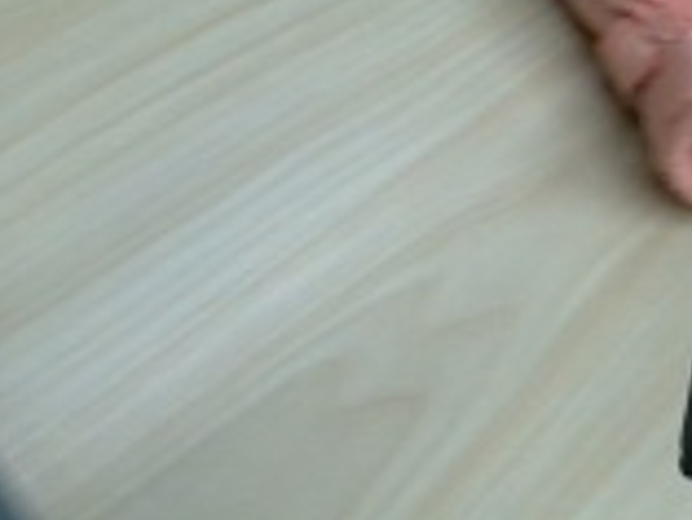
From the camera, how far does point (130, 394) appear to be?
0.794ft

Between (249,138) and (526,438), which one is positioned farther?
(249,138)

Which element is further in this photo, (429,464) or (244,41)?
(244,41)

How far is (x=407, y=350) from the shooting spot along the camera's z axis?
265 mm

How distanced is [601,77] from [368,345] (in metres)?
0.138

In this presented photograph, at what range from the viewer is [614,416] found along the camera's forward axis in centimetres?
26.9

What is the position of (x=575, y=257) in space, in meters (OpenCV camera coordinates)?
(0.067, -0.001, 0.293)

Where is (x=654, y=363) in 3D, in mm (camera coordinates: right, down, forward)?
(87, 29, 280)

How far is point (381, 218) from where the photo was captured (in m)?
0.286

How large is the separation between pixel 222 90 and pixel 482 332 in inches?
4.30

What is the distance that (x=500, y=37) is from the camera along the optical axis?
1.100ft

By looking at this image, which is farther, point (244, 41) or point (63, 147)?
point (244, 41)

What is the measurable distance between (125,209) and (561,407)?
13.3cm

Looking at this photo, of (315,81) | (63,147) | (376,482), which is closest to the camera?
(376,482)

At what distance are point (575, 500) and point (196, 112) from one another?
155 mm

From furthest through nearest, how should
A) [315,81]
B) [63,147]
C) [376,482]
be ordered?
1. [315,81]
2. [63,147]
3. [376,482]

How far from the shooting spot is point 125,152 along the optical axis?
27.9cm

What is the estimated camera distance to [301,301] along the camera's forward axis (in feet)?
0.872

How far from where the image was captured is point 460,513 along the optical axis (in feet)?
0.804

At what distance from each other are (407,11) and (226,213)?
0.352ft

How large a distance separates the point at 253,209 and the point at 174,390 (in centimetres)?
6.1

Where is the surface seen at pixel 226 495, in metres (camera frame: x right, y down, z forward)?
(-0.030, 0.058, 0.235)

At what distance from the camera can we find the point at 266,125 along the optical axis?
29.4 cm
